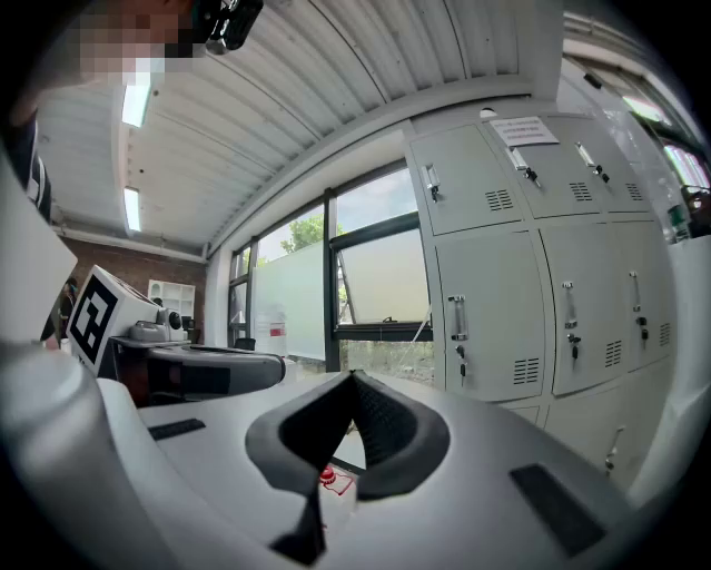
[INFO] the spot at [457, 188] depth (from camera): 0.418m
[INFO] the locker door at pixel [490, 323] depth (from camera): 0.331m
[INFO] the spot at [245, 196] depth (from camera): 1.982m
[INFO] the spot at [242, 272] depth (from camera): 2.718m
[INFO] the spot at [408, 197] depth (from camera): 1.319m
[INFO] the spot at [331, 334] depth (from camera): 1.423m
